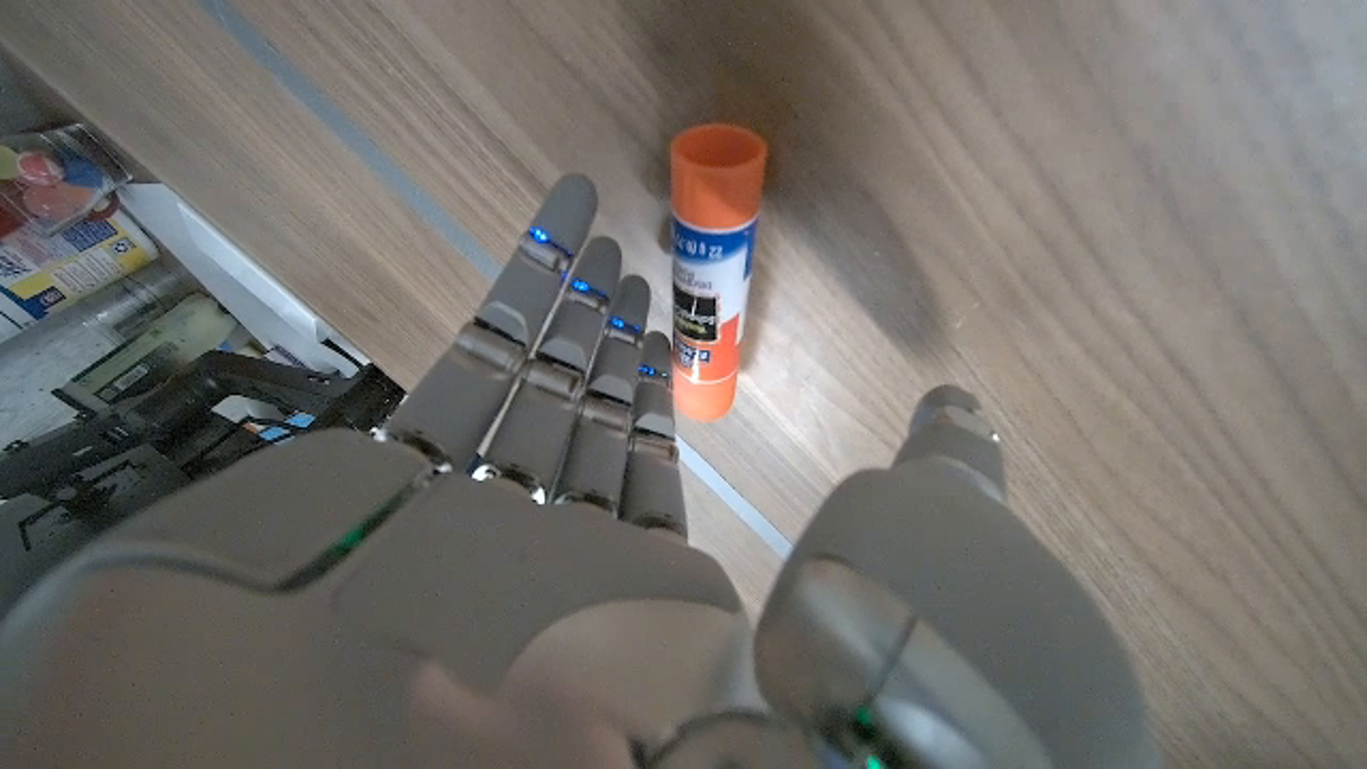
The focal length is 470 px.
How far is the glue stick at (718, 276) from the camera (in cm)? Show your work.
Real size ≈ 9.4 cm
Opposite edges: (718, 124), (718, 417)
Size in pixels = 417 − 124 = 293 px
Depth = focal length × real size / size in pixels = 470 × 9.4 / 293 = 15.1 cm
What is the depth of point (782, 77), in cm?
12.4
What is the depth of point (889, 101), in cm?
11.7
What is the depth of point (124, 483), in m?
0.657
